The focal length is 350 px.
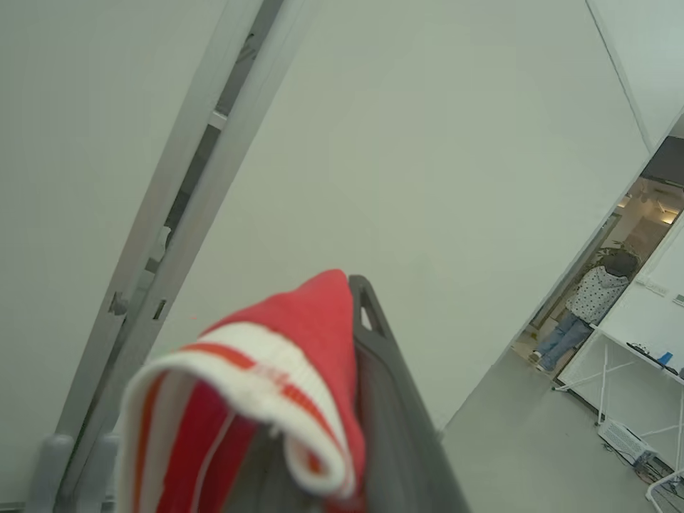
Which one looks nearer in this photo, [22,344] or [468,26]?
[22,344]

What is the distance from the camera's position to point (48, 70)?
0.318 m

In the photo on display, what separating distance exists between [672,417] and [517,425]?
1469 mm

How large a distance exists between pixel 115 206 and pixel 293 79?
0.265m

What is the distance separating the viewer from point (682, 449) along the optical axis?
2532mm

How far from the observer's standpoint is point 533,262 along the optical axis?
886mm

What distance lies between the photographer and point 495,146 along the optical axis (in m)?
0.627

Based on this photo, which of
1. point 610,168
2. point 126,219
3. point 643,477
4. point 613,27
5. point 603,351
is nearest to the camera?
point 126,219

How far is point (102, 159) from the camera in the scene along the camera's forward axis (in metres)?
0.379

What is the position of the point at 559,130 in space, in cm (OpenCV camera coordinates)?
(43.3, -25.0, 69.5)

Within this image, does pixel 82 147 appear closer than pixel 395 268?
Yes

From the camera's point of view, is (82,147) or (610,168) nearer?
(82,147)

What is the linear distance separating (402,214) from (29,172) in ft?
1.663

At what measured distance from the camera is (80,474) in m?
0.543

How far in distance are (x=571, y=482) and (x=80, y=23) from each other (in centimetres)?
268.8

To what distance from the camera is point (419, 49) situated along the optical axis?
47.5 centimetres

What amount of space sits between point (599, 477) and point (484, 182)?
8.199 ft

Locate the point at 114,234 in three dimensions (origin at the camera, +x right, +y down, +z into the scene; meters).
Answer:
(-0.282, -0.028, 0.422)

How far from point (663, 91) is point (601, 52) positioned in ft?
1.014

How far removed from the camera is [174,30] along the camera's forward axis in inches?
13.78

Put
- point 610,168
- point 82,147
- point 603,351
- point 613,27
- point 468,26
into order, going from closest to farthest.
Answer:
point 82,147
point 468,26
point 613,27
point 610,168
point 603,351

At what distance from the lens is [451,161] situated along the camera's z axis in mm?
598

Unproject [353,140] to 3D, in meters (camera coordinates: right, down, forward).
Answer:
(0.016, -0.165, 0.498)
